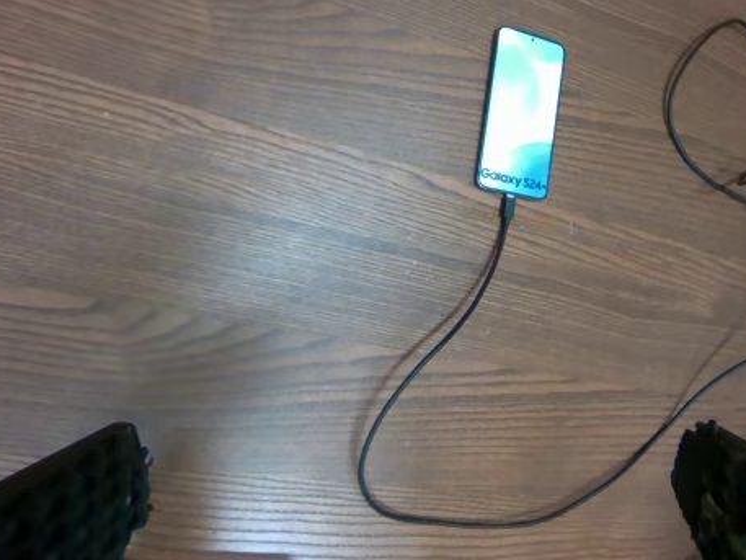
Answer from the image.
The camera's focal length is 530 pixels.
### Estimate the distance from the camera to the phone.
approximately 501 millimeters

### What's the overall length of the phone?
approximately 155 millimeters

